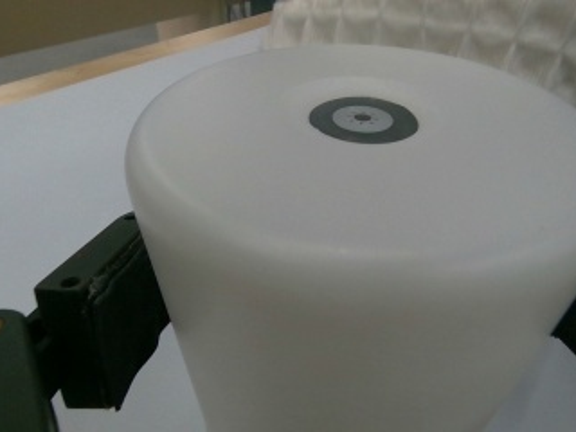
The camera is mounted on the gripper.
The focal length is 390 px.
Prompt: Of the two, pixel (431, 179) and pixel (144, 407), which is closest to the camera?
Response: Pixel (431, 179)

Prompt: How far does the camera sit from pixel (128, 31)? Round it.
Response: 62 inches

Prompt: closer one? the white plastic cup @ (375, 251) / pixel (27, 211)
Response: The white plastic cup @ (375, 251)

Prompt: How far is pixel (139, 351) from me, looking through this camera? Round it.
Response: 3 inches

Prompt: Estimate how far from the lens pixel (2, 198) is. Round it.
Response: 10 inches

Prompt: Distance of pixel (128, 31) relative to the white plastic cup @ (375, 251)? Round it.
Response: 72 inches

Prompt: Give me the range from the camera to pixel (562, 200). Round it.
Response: 2 inches

